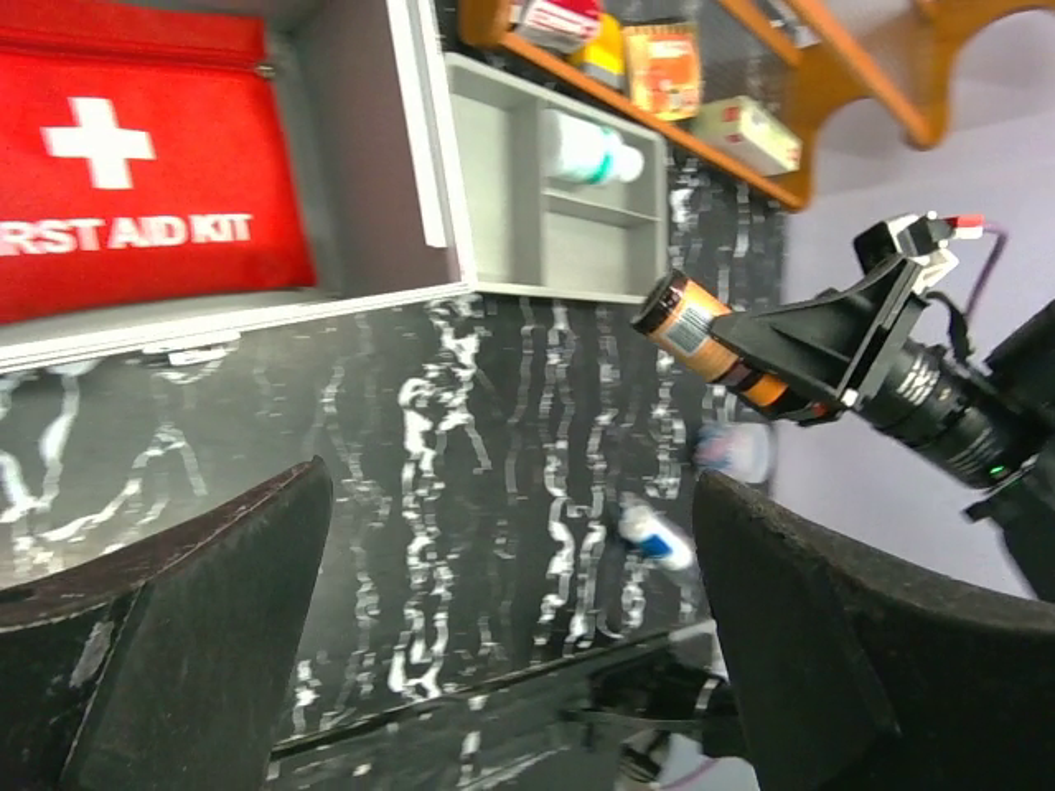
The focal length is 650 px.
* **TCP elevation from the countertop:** 24.1 cm
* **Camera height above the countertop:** 35.0 cm
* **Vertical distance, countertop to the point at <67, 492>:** 0.0 cm
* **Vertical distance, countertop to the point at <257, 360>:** 0.0 cm
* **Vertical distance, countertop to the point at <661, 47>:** 1.9 cm
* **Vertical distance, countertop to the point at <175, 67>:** 3.3 cm
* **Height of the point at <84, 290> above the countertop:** 3.2 cm
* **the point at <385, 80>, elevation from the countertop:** 9.3 cm
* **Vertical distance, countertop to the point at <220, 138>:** 3.5 cm
